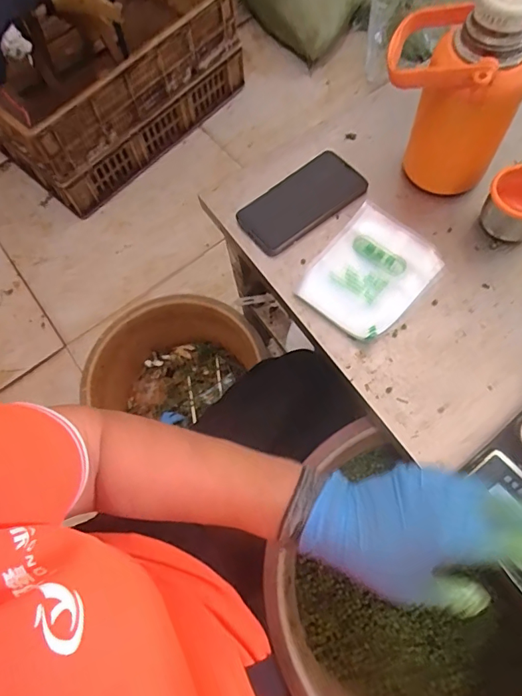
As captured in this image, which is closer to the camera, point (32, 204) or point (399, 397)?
point (399, 397)

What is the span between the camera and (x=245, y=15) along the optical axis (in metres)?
1.528

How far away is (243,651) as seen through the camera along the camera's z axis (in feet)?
1.319

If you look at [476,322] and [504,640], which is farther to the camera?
[504,640]

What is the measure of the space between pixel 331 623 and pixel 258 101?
134.1 centimetres

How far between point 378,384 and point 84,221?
1009 millimetres

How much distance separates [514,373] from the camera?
0.474m

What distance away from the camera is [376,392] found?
477 mm

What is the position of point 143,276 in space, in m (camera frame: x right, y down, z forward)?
(-0.287, -0.175, 1.144)

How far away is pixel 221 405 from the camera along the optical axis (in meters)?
0.592

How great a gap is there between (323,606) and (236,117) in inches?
50.26

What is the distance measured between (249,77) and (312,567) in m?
1.314

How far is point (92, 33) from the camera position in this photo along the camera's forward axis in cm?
116.6

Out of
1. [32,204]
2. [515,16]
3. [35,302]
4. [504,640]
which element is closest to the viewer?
[515,16]

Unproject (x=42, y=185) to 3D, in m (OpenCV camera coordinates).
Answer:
(-0.593, -0.440, 1.262)

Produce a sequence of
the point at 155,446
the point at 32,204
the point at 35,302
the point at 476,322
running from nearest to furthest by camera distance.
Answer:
the point at 155,446 → the point at 476,322 → the point at 35,302 → the point at 32,204

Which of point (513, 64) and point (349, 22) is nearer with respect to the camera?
point (513, 64)

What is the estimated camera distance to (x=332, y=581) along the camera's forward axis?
52.7 centimetres

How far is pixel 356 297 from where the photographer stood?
0.517 metres

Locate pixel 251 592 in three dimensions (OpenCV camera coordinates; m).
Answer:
(-0.011, 0.281, 0.536)

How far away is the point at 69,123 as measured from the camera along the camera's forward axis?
1.015m

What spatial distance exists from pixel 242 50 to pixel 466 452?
1276mm

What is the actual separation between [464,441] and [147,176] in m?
1.102
